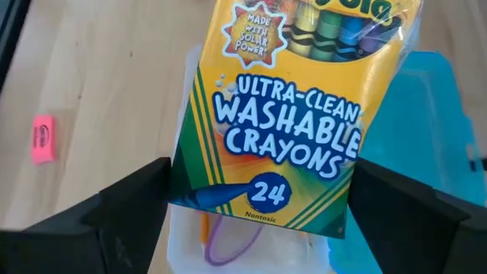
Straight-line range from the fingertips to the yellow-green crayon box located at 289,98: 34 mm.
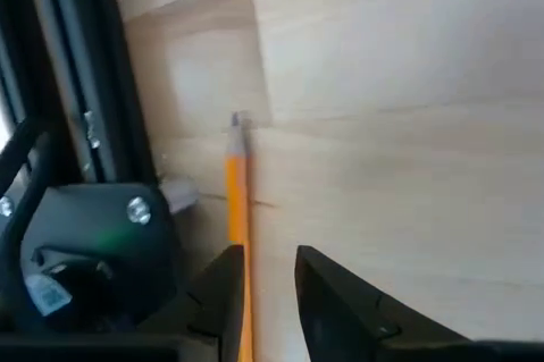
Straight-line range from the fingertips to the orange pencil located at 237,196: 31 mm.
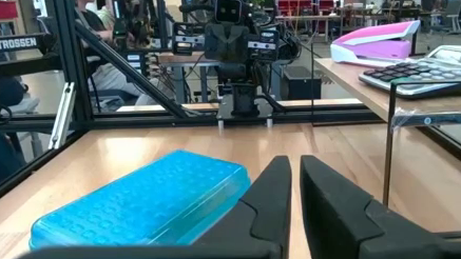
Straight-line range from the fingertips to the box located at 143,201: 297 mm.
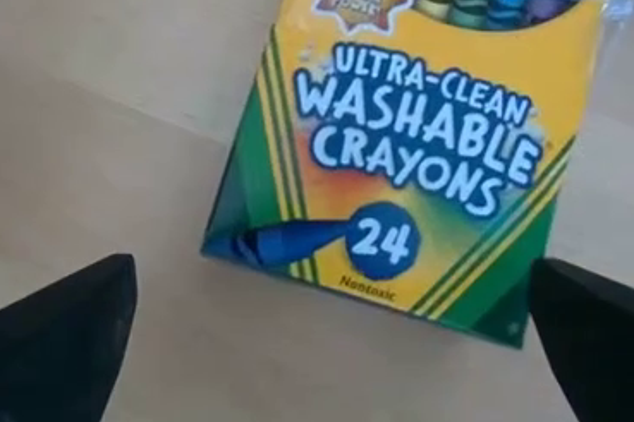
Straight-line range from the fingertips to the yellow-green crayon box located at 421,112: 43 mm.
